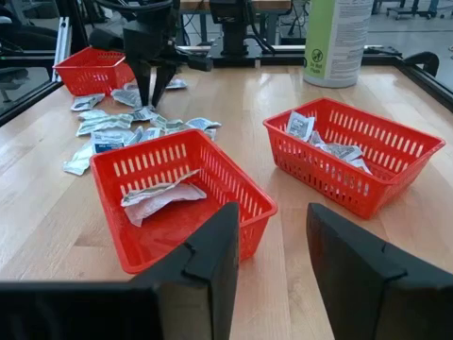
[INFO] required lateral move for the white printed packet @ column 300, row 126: right
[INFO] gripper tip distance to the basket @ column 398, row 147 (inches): 10.9
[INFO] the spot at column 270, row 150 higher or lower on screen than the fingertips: higher
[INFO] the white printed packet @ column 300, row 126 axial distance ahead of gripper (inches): 9.6
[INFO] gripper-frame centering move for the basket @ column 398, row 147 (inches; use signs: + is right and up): 6.3, -1.5
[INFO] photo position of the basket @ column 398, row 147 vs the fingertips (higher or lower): higher
